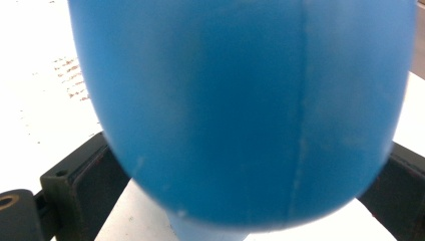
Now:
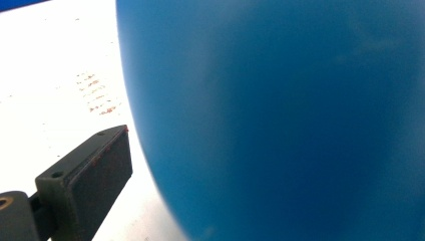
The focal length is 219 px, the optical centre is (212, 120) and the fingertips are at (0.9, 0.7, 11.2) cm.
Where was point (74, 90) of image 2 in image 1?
[52, 77]
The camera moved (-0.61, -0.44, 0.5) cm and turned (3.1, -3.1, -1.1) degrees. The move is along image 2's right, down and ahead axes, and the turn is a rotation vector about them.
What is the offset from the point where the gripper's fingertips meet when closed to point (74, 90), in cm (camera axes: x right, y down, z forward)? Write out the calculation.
Match in image 1: (52, 77)
Lens distortion: small
With the camera's turn undone = (52, 77) rotated by (-3.1, 3.1, 1.1) degrees = (72, 88)
Shift in x = 72 - 74 = -2 px, too small to triangulate
Estimated depth ≈ 22.6 cm
Right of the camera = (x - centre x) * depth / focal length = (74 - 212) * 22.6 / 219 = -14.2 cm
Down from the camera = (y - centre y) * depth / focal length = (90 - 120) * 22.6 / 219 = -3.1 cm
Offset = (right, down, depth) - fingertips = (-14.2, -3.1, 22.6) - (0.9, 0.7, 11.2) = (-15.1, -3.8, 11.4) cm
Between the fingers? no
